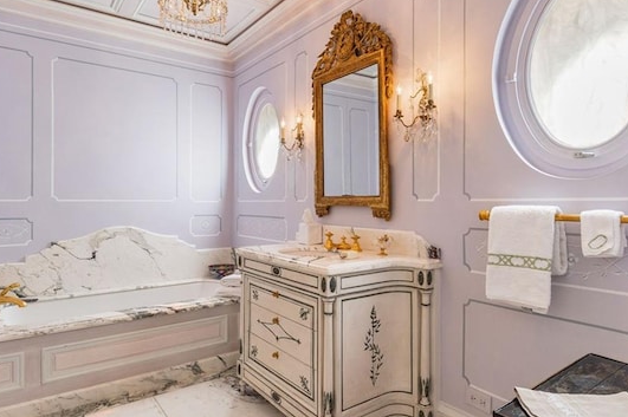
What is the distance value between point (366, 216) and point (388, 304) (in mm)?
702

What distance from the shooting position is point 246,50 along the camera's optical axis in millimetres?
3935

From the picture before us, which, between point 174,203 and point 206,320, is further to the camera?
point 174,203

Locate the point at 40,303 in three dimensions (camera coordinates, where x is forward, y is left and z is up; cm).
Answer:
(311, 212, -74)

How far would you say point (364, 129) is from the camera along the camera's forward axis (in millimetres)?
2562

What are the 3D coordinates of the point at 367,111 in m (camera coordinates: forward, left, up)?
(2.55, -0.34, 0.62)

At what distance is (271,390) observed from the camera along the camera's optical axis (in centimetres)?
230

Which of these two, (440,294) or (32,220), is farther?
(32,220)

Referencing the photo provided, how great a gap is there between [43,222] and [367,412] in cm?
298

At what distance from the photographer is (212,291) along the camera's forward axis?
12.6 feet

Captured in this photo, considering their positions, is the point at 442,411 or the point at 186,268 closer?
the point at 442,411

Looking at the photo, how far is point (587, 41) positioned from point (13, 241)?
13.1 feet

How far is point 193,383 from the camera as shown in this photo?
2.84 meters

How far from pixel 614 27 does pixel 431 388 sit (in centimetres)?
186

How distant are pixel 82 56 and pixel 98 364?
257cm

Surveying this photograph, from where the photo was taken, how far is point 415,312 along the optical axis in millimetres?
2108

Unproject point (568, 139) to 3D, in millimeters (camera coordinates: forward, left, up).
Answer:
(1699, -1105, 297)

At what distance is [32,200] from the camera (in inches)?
129

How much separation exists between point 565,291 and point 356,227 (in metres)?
1.30

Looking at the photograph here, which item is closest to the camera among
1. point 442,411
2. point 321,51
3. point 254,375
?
point 442,411

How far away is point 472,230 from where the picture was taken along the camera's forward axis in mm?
1992

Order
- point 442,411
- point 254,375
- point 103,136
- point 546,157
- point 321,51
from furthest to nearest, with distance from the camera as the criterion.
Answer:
point 103,136 > point 321,51 > point 254,375 > point 442,411 > point 546,157

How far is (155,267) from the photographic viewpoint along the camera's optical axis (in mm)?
3781
